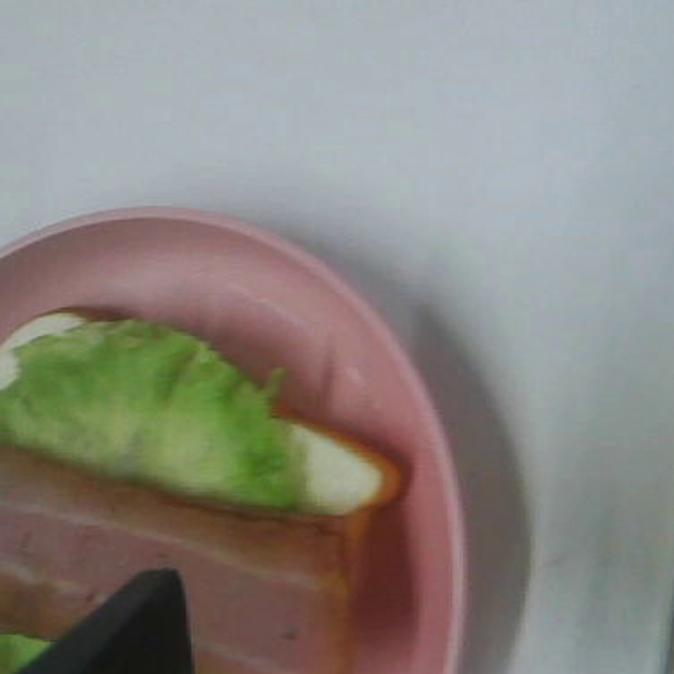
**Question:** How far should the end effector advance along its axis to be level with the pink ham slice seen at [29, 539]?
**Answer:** Approximately 11.9 cm.

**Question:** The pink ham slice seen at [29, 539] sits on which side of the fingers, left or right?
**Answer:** Left.

